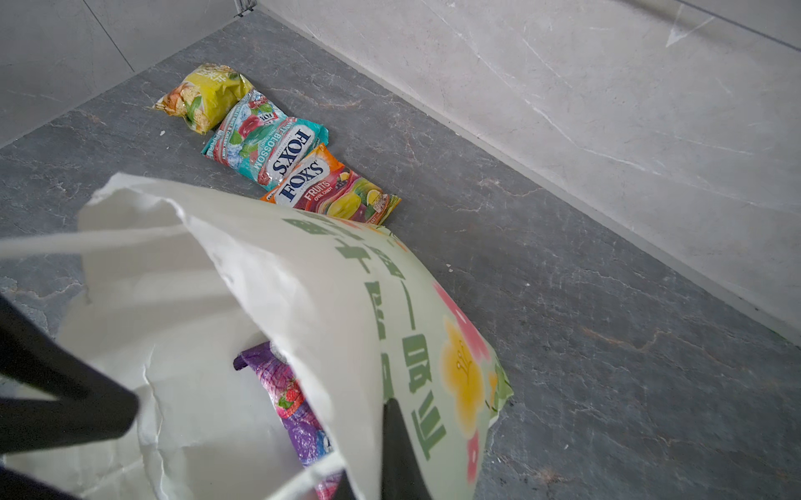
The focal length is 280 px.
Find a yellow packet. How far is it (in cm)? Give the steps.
Location: (212, 87)
Endpoints: (183, 117), (231, 68)
Span in the image = √((231 - 183)² + (117 - 68)²) = 69 px
Real span ≈ 10.2 cm
Distance = focal length × real span / span in the image = 280 × 10.2 / 69 = 41.4 cm
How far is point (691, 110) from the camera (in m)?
0.305
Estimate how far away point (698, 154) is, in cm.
32.5
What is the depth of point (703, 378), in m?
0.343
